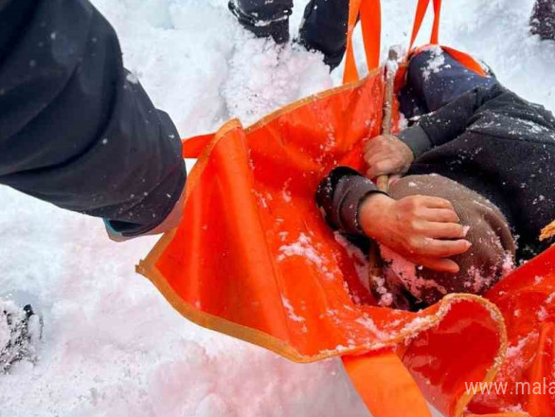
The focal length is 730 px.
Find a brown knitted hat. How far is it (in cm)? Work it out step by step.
Pixel: (470, 262)
Edges: (448, 178), (462, 292)
Apparent size = sqrt((462 - 448)^2 + (292 - 178)^2) = 115 px
True size ≈ 20.5 cm
Depth = focal length * true size / apparent size = 730 * 20.5 / 115 = 130.1 cm
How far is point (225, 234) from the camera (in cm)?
123.5
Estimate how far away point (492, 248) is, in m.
1.287
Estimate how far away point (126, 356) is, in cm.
144.2
